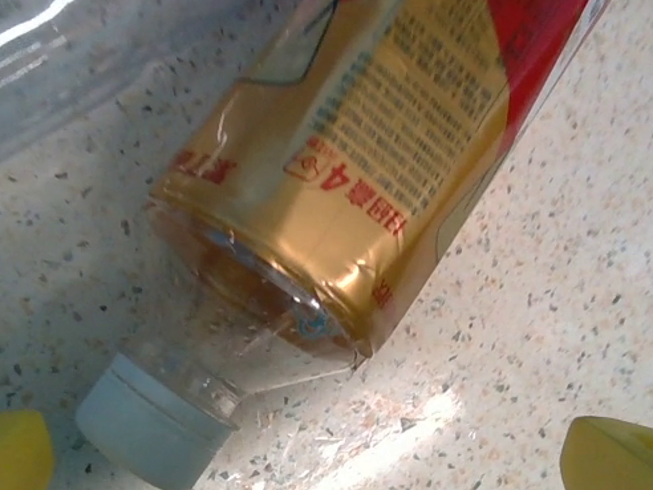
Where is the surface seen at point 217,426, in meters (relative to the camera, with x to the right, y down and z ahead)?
(-0.022, 0.036, 0.101)

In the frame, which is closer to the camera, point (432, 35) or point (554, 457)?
point (432, 35)

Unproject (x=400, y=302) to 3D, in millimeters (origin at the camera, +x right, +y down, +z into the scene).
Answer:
(16, 12, 111)

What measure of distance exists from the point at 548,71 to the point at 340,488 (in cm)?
12.8

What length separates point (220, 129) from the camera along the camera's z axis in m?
0.104

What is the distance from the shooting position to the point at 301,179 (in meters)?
0.096

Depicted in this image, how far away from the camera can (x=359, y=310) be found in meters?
0.100

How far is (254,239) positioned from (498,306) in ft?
0.401

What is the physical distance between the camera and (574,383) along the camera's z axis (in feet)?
0.642

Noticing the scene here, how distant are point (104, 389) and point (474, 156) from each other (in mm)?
91

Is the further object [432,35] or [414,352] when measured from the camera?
[414,352]

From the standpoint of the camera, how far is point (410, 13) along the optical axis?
0.360 feet

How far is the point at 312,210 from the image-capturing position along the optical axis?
96 millimetres

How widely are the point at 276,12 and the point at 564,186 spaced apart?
128 mm

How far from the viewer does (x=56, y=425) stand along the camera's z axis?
0.419 ft

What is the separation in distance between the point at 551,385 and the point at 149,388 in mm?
151

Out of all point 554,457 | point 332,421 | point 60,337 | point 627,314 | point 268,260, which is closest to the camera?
point 268,260

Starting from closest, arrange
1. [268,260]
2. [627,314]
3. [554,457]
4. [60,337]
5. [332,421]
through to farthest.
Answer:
[268,260] < [60,337] < [332,421] < [554,457] < [627,314]

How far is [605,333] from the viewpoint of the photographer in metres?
0.205

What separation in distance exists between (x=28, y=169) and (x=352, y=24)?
9.2 centimetres

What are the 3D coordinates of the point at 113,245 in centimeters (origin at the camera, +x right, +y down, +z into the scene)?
(-5.9, 0.0, 13.9)

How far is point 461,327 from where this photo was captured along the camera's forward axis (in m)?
0.180

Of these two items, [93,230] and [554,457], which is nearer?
[93,230]
